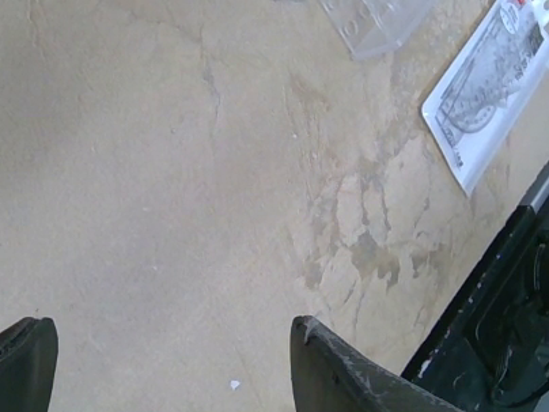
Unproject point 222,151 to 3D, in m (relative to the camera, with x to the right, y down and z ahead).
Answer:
(-0.029, -0.029, 0.313)

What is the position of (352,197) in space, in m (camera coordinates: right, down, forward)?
(0.047, -0.005, 0.375)

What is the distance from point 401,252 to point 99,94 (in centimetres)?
22.9

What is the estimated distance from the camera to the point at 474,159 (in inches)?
17.97

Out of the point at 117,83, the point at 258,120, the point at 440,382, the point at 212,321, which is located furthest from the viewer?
the point at 440,382

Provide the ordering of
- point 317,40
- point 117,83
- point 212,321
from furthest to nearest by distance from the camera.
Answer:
point 317,40, point 212,321, point 117,83

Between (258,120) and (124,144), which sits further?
(258,120)

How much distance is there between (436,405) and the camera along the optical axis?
0.09 m

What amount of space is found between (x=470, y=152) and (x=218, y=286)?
0.786 ft

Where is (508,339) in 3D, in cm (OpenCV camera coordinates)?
(17.6, 10.2, 46.4)

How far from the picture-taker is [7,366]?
3.99 inches

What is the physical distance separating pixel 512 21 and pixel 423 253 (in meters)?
0.21

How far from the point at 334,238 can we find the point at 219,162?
0.10m

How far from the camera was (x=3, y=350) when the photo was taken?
0.346 ft

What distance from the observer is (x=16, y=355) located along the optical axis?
10.8 cm

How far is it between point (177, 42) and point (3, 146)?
0.345 ft

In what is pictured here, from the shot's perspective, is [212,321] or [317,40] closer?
[212,321]

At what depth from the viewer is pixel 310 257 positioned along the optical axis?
35.2 cm

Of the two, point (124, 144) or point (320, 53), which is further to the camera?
point (320, 53)

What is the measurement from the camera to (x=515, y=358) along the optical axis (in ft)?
1.54

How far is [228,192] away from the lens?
0.32m

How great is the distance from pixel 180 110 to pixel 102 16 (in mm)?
58

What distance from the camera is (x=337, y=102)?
36.9 cm
